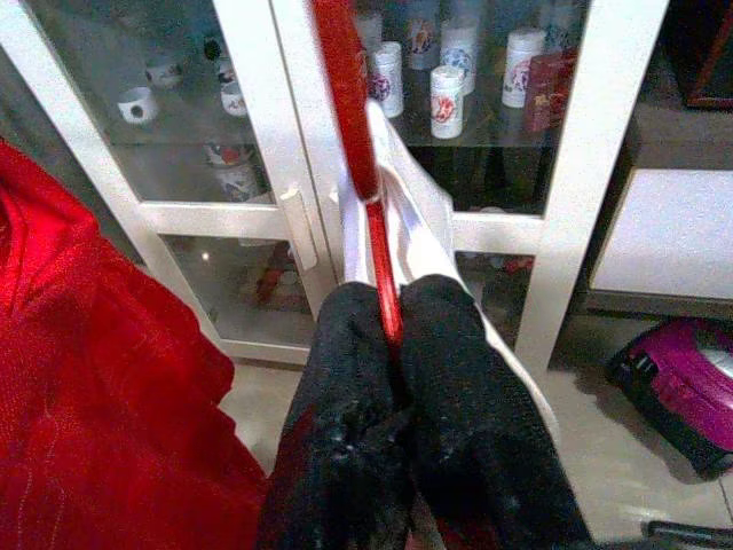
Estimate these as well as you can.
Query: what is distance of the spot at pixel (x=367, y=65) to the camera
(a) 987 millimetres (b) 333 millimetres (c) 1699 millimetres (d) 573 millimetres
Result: (d) 573 millimetres
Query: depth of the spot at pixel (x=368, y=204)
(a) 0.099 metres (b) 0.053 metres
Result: (a) 0.099 metres
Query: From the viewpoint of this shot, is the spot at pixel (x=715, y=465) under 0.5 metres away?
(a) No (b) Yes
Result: (a) No
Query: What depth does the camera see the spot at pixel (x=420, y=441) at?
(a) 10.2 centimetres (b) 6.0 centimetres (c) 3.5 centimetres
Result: (b) 6.0 centimetres
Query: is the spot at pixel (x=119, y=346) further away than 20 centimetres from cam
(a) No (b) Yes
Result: (b) Yes
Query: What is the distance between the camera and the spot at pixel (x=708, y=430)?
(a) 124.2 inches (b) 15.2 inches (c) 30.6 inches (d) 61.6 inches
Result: (c) 30.6 inches
